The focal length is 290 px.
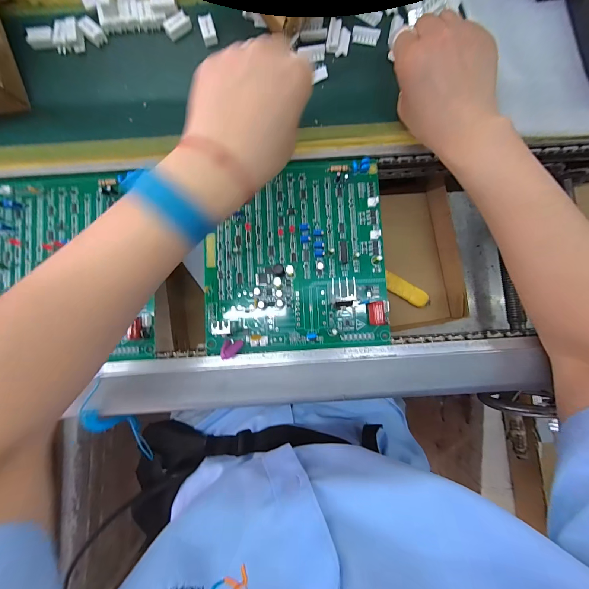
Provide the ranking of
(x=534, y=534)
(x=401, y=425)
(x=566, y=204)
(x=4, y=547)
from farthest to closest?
(x=401, y=425), (x=566, y=204), (x=534, y=534), (x=4, y=547)

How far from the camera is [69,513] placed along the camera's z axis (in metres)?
0.492

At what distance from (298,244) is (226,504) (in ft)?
0.742

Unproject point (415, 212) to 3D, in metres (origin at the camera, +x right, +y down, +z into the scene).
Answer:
(0.170, -0.114, 0.401)

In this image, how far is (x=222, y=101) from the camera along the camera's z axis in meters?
0.166

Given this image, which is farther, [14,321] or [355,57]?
[355,57]

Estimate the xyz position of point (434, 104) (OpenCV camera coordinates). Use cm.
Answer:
(11.3, -15.3, 23.1)

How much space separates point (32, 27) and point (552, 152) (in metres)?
0.556

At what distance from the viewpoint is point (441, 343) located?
0.898ft

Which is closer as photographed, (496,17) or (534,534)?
(534,534)

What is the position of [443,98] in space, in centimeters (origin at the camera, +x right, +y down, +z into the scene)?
(11.8, -15.5, 22.6)

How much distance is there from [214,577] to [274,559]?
0.129ft

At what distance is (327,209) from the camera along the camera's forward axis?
0.289 metres

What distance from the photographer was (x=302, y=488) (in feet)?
0.710

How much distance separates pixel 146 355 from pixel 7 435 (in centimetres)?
12.5

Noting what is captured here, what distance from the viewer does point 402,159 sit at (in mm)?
298

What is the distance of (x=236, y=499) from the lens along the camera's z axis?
0.220 meters

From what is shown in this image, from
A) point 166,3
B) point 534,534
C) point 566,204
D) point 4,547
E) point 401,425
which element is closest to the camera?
point 4,547

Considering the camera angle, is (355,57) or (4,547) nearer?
(4,547)

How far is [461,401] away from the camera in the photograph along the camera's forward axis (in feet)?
1.890

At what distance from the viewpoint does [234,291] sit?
0.282m

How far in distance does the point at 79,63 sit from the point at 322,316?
0.369 m

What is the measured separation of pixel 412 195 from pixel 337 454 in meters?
0.346
